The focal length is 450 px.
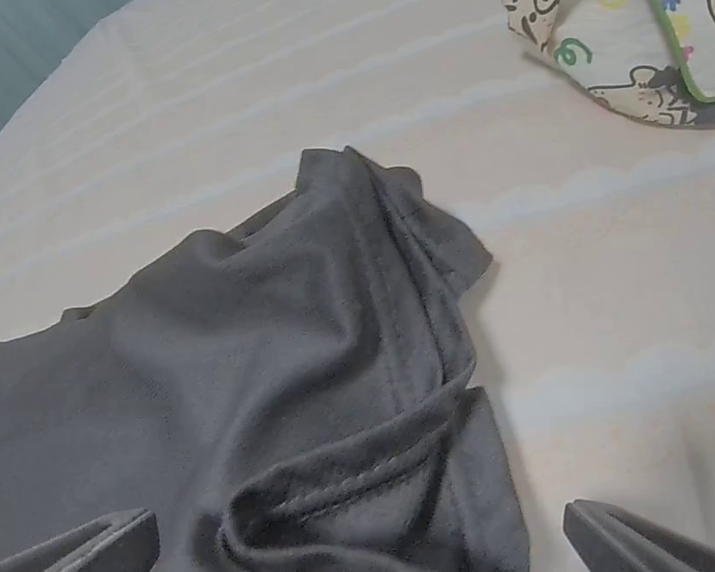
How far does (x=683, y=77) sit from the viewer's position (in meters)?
0.139

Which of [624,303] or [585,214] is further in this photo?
[585,214]

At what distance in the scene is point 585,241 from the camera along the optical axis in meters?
0.148

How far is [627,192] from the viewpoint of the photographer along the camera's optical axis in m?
0.152

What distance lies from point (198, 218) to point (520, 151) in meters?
0.176

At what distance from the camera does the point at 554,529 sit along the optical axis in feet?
0.338

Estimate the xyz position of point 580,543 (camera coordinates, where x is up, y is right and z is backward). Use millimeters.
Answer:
(-54, 48, -81)

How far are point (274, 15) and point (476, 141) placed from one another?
1.066 ft

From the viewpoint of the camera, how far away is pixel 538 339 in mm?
136

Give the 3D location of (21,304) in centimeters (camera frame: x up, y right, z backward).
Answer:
(-1.3, -25.7, -29.2)

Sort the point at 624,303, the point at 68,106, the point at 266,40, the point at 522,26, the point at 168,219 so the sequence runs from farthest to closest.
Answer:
the point at 68,106
the point at 266,40
the point at 168,219
the point at 522,26
the point at 624,303

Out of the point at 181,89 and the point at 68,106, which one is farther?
the point at 68,106

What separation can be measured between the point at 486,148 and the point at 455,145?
1.5 centimetres

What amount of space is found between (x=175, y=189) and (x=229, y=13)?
34.0 cm

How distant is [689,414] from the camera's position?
10.6 centimetres

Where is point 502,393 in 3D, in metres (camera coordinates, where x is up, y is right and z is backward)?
(-0.033, 0.044, -0.131)

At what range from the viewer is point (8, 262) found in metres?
0.350

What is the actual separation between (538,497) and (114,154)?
0.416 m

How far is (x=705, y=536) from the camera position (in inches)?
3.40

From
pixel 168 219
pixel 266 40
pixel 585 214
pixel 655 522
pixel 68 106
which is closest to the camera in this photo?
pixel 655 522

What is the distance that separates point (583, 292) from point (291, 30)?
34.7 cm

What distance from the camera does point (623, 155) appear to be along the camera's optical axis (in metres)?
0.161
